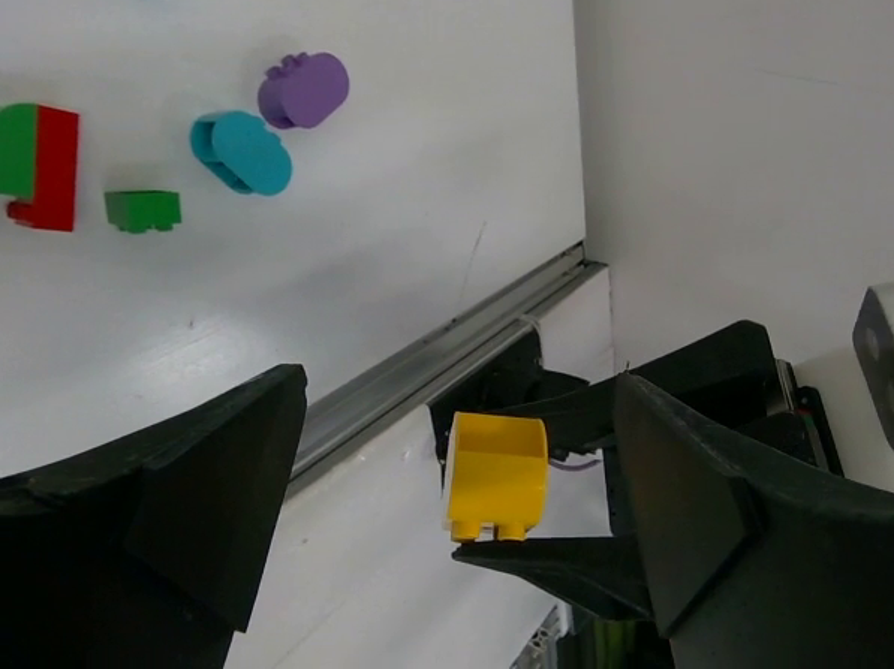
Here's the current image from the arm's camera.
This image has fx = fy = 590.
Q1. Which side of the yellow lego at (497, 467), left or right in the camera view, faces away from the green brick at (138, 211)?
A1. Right.

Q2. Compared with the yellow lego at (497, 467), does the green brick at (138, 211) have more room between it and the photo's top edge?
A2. No.

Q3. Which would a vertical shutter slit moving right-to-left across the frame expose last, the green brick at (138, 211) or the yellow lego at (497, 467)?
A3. The green brick.

